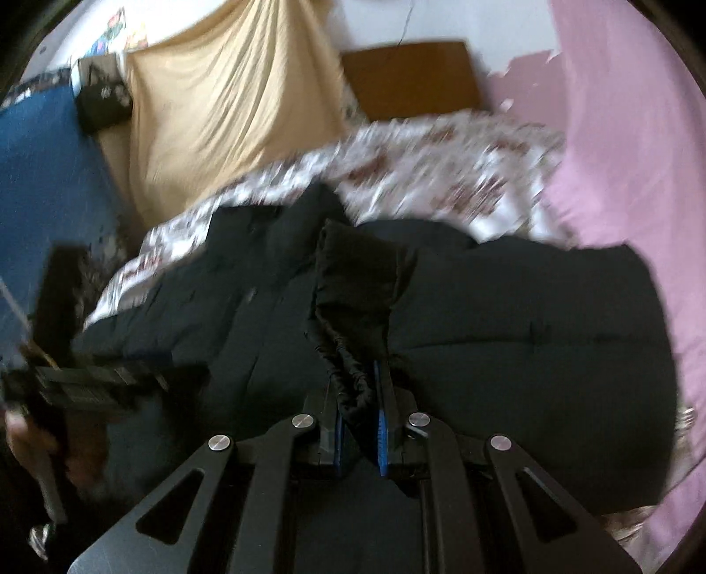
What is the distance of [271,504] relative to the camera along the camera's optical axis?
44 millimetres

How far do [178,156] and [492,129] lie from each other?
135.0 centimetres

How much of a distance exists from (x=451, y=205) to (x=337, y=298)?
0.365 meters

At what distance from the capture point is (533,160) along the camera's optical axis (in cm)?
44.1

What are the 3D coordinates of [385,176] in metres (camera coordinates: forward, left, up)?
(0.590, -0.076, 0.290)

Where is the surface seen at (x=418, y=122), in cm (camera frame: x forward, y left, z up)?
(109.2, -32.1, 86.7)

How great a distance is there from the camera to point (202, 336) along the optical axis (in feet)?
0.986

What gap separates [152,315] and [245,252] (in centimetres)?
19.2

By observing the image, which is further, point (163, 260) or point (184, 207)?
point (184, 207)

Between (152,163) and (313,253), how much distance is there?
1.284 m

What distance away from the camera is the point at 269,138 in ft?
3.147

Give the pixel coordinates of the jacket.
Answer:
(508, 336)

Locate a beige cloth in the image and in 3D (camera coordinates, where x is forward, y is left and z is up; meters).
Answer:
[230,102], at (0.934, 0.586, 0.937)

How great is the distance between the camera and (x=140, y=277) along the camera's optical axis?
0.485 metres

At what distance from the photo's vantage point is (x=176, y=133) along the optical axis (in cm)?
94.8

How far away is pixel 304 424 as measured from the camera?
0.243 ft

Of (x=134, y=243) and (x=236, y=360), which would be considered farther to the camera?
(x=134, y=243)

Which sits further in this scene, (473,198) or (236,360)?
(473,198)

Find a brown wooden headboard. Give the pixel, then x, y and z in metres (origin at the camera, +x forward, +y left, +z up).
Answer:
(411,80), at (1.067, -0.307, 1.166)

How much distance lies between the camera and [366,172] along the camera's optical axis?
2.091 ft
